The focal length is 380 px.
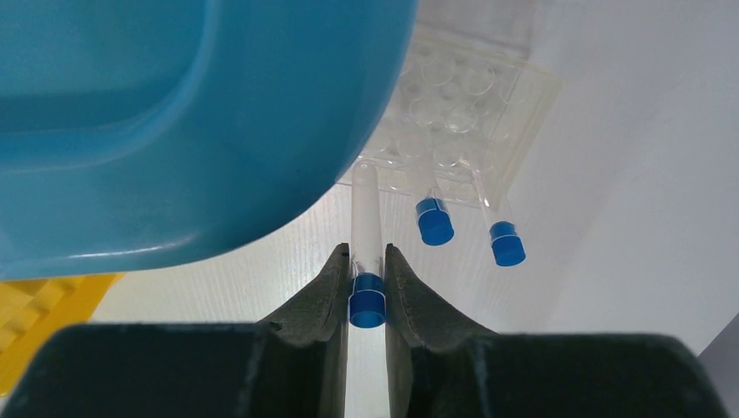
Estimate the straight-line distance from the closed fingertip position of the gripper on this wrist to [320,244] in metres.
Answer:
0.11

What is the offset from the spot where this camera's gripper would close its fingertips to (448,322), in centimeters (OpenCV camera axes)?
(1.7, 0.6, -7.3)

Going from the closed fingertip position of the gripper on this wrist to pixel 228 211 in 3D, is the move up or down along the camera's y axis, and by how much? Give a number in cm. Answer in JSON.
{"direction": "up", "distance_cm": 1.7}

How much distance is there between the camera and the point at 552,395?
0.099 ft

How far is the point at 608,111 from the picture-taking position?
0.712 feet

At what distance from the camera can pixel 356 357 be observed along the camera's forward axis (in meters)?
0.34

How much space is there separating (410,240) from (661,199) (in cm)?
17.8

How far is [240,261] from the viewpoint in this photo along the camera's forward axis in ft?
0.85

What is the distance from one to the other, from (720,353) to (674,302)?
0.15 meters

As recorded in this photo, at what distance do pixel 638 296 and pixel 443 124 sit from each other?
249 millimetres

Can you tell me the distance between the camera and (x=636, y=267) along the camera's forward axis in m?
0.30

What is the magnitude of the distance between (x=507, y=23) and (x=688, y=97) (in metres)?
0.12

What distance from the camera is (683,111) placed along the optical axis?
221 mm

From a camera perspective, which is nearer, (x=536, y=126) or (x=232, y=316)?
(x=536, y=126)

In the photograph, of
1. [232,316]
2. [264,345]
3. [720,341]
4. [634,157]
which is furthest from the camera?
[720,341]

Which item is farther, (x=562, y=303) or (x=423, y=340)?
(x=562, y=303)

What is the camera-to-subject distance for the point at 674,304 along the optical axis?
330 mm

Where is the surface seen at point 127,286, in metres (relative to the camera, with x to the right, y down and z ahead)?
(-0.174, 0.055, 0.264)

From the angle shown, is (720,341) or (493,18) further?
(720,341)

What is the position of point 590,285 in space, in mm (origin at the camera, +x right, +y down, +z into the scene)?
(178, 62, 306)

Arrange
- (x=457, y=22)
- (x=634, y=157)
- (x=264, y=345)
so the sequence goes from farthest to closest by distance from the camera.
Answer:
(x=634, y=157) → (x=457, y=22) → (x=264, y=345)

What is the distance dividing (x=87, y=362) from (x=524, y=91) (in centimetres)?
21.8

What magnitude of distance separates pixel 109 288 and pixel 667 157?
0.38m

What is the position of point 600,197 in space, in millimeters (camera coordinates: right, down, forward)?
(155, -8, 254)

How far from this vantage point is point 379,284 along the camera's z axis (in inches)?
4.71

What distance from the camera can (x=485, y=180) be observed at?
23.5 centimetres

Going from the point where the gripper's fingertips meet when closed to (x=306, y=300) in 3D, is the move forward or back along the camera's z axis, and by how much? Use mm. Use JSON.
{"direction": "back", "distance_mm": 60}
